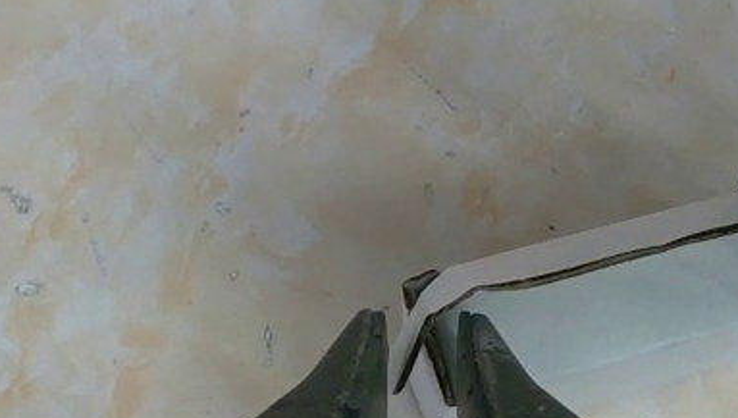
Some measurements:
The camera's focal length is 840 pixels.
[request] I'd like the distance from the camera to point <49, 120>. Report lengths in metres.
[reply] About 0.244 meters from the camera.
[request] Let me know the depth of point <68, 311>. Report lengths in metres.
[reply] 0.236 meters.
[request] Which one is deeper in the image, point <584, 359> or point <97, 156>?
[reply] That would be point <97, 156>.
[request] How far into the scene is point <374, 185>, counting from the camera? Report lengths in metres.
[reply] Roughly 0.240 meters from the viewpoint.
